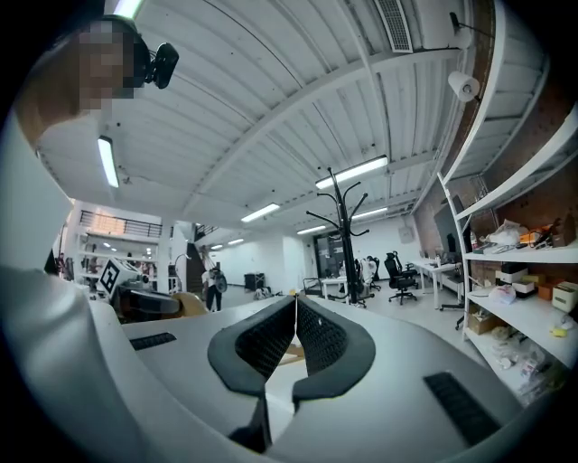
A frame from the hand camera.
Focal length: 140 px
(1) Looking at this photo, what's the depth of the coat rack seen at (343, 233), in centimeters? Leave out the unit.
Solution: 71.4
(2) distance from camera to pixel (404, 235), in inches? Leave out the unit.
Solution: 172.8
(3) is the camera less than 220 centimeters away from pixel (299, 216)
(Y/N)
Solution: N
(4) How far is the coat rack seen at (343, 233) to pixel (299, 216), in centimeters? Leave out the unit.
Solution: 421.6
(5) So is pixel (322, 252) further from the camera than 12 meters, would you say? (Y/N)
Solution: N
